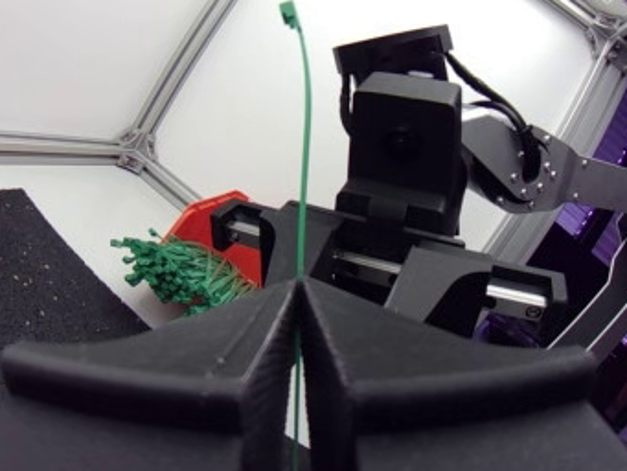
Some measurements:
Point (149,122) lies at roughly 80 centimeters from the camera.
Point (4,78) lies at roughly 45 centimeters from the camera.
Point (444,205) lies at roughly 17 centimeters from the camera.
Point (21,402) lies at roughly 3 centimeters from the camera.
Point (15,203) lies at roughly 43 centimeters from the camera.
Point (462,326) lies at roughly 16 centimeters from the camera.
